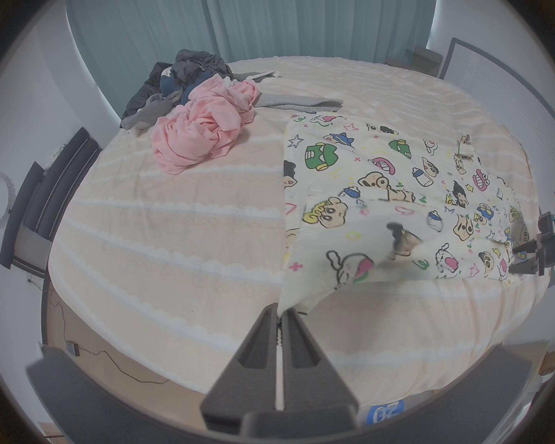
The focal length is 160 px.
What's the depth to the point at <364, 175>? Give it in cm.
18.7 cm.
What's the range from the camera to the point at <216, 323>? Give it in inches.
It's 5.7 in away.
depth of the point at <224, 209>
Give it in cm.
It's roughly 21.0 cm from the lens.
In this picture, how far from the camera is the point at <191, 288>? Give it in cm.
Depth: 16.3 cm.
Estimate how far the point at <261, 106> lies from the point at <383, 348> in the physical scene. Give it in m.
Approximately 0.503 m.
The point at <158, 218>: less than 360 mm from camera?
yes
